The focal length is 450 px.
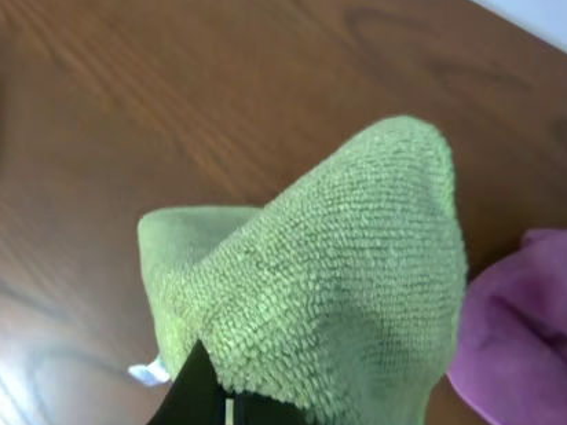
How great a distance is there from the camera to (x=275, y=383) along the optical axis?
0.228ft

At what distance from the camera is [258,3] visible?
1.611ft

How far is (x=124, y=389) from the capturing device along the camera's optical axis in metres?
0.361

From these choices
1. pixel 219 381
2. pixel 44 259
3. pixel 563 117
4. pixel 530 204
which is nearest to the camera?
pixel 219 381

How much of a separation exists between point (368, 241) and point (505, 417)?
0.346 m

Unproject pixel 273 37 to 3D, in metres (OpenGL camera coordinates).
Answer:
(-0.012, 0.189, -0.480)

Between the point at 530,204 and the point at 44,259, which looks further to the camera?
the point at 530,204

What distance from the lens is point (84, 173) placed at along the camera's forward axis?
1.349 ft

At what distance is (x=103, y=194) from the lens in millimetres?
408

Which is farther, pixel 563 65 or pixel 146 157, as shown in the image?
pixel 563 65

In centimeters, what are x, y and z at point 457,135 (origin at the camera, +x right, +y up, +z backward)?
(17.2, 7.8, -46.9)

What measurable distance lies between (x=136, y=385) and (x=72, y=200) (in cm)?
17.9

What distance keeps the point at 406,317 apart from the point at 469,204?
37.9 centimetres

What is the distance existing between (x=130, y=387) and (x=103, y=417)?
0.101 ft

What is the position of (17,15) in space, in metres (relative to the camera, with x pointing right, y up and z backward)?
(-0.295, 0.219, -0.454)

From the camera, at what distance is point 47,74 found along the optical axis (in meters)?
0.437

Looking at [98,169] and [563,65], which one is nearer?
[98,169]

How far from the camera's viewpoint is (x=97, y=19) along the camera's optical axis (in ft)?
1.519

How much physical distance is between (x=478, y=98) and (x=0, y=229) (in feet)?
1.613

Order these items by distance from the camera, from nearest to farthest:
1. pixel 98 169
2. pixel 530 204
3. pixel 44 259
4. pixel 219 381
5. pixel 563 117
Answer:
1. pixel 219 381
2. pixel 44 259
3. pixel 98 169
4. pixel 530 204
5. pixel 563 117

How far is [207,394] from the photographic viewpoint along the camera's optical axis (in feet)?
0.211

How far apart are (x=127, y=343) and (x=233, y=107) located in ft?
0.808

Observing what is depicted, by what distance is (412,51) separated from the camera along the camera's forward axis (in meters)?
0.494
